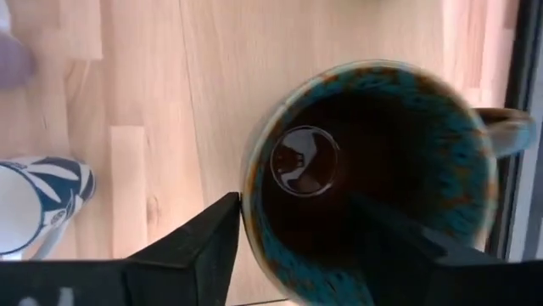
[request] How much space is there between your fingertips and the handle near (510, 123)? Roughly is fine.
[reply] 0.09 m
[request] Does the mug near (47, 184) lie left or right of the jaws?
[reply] Left
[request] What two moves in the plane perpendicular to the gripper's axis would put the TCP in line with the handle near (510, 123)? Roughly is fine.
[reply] Right 0.09 m / up 0.03 m
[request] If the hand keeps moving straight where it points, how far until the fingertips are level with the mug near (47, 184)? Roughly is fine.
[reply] 0.13 m
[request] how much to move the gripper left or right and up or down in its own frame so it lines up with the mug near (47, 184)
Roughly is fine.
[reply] Left 0.22 m / down 0.06 m
